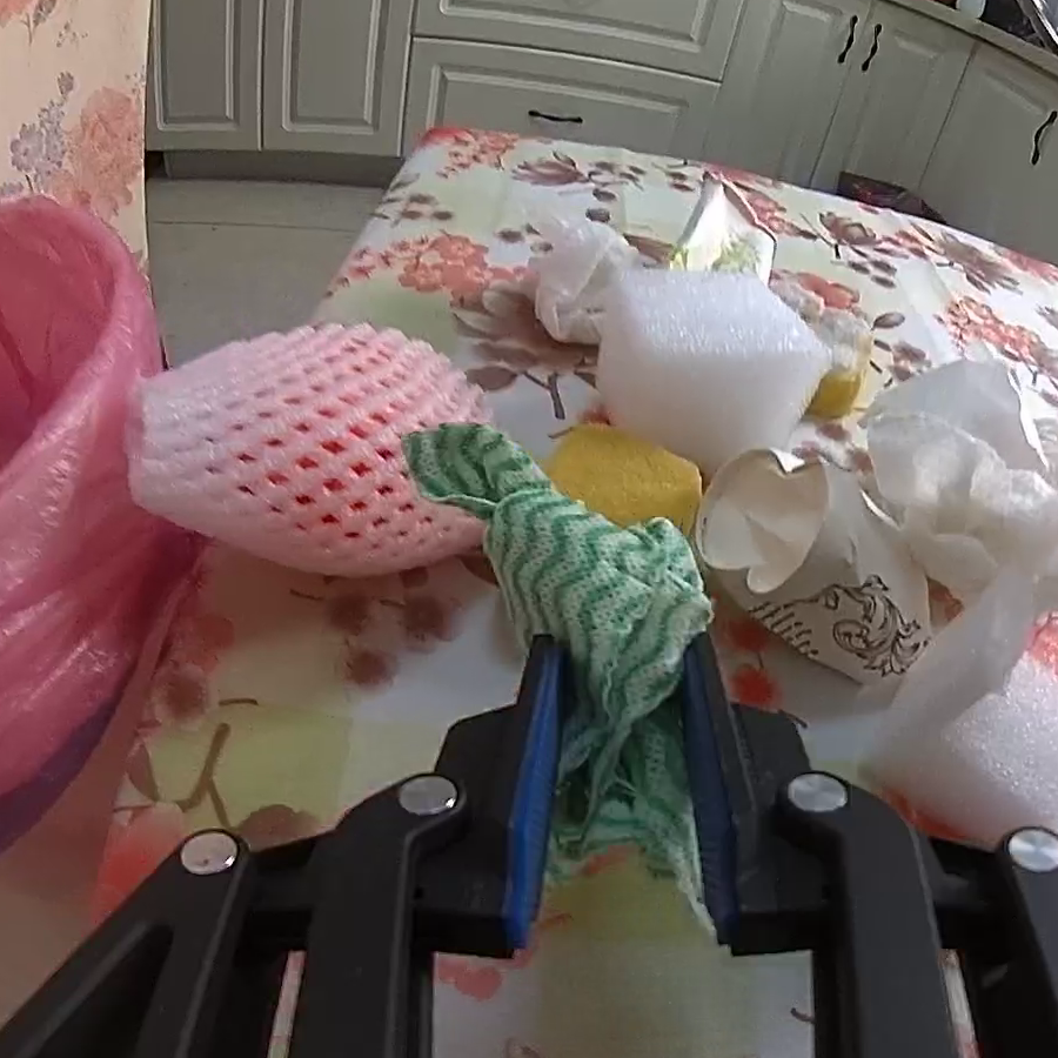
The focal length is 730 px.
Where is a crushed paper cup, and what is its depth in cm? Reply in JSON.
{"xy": [792, 537], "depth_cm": 20.4}
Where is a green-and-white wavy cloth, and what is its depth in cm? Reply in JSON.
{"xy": [623, 596], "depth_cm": 12.2}
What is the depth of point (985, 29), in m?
1.321
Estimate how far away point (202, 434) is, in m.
0.151
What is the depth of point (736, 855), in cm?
7.2
